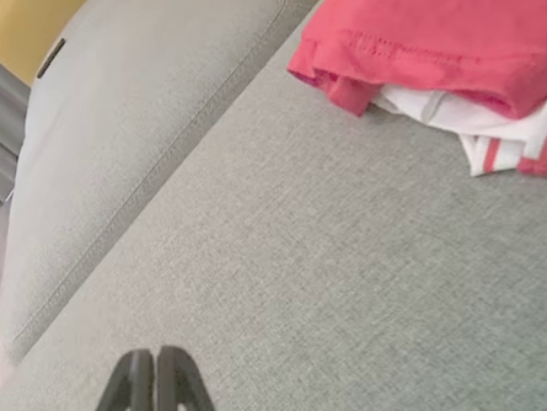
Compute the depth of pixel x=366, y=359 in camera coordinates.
around 0.199 metres
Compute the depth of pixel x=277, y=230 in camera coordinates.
around 0.279 metres
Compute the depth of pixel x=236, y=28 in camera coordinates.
around 0.691 metres
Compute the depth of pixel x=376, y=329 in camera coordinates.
around 0.206 metres
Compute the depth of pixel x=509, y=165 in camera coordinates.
around 0.212 metres
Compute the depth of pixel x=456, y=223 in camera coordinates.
around 0.214 metres
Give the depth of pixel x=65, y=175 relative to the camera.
around 0.788 metres
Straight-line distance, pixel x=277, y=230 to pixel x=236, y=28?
around 0.458 metres
